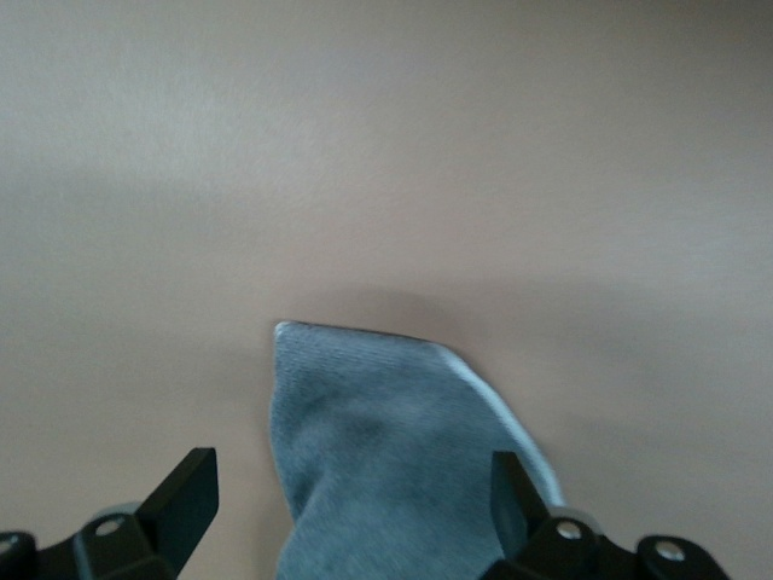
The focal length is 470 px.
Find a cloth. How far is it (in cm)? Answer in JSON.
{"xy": [388, 429], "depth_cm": 22.5}
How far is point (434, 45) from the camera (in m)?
0.202
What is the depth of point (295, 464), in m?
0.227
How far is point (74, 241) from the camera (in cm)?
22.0
